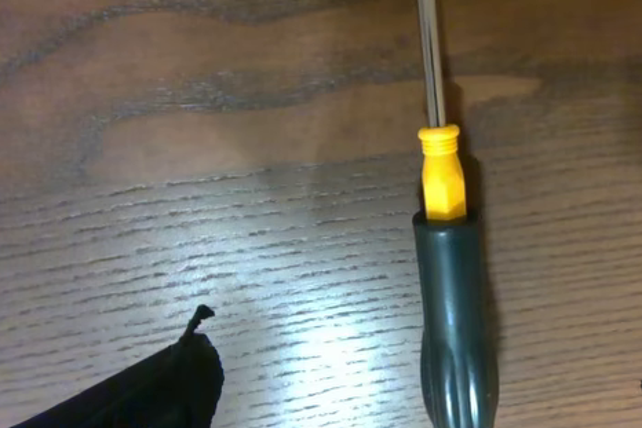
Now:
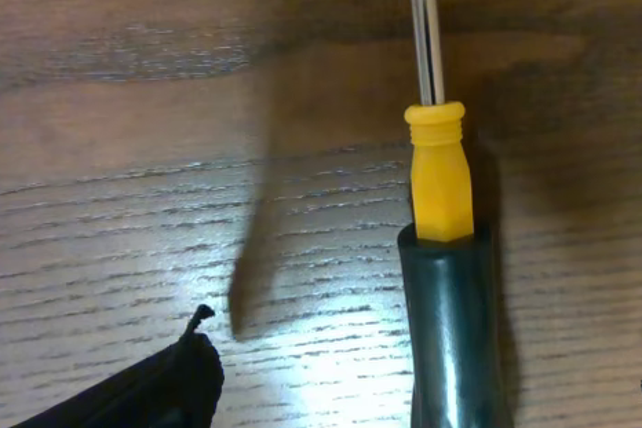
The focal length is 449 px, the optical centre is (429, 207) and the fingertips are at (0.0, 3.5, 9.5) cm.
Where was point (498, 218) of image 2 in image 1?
[482, 206]
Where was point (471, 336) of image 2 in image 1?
[466, 287]
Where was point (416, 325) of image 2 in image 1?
[426, 282]
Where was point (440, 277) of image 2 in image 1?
[443, 245]
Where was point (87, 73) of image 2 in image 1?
[185, 105]
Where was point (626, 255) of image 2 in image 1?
[572, 231]
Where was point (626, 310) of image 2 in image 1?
[575, 272]
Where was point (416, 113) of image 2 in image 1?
[426, 133]
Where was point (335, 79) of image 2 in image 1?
[367, 108]
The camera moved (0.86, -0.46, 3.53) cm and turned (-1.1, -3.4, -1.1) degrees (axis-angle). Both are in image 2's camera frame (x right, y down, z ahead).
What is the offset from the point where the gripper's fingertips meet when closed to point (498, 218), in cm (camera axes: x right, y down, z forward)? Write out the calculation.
Same point in image 1: (482, 206)
Lens distortion: small
Without the rotation = (482, 206) rotated by (1.1, 3.4, 1.1) degrees = (509, 199)
Shift in y = 199 − 218 = -19 px
Pixels from centre = 199 − 207 = -8 px
Depth = (focal length × move down − pixels from centre × move ahead) ÷ shift = (449 × (-0.46) − (-8) × 3.53) ÷ (-19) = (-206.54 − (-28.24)) ÷ (-19) = -178.3 ÷ (-19) = 9.4 cm
Right of the camera = (x − centre x) × depth ÷ focal length = (498 − 429) × 9.4 ÷ 449 = 1.4 cm
Down from the camera = (y − centre y) × depth ÷ focal length = (218 − 207) × 9.4 ÷ 449 = 0.2 cm
Offset = (right, down, depth) − fingertips = (1.4, 0.2, 9.4) − (0.0, 3.5, 9.5) = (1.4, -3.3, -0.1) cm
Is that point where the fingertips would close? no
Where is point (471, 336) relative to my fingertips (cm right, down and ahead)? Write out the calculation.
Same point in image 1: (466, 287)
Lens distortion: small
Without the rotation = (466, 287) rotated by (1.1, 3.4, 1.1) degrees = (491, 280)
Shift in y = 280 − 336 = -56 px
Pixels from centre = 280 − 207 = 73 px
Depth = (focal length × move down − pixels from centre × move ahead) ÷ shift = (449 × (-0.46) − 73 × 3.53) ÷ (-56) = (-206.54 − 257.69) ÷ (-56) = -464.23 ÷ (-56) = 8.3 cm
Right of the camera = (x − centre x) × depth ÷ focal length = (471 − 429) × 8.3 ÷ 449 = 0.8 cm
Down from the camera = (y − centre y) × depth ÷ focal length = (336 − 207) × 8.3 ÷ 449 = 2.4 cm
Offset = (right, down, depth) − fingertips = (0.8, 2.4, 8.3) − (0.0, 3.5, 9.5) = (0.8, -1.1, -1.2) cm
Is that point where the fingertips would close? maybe
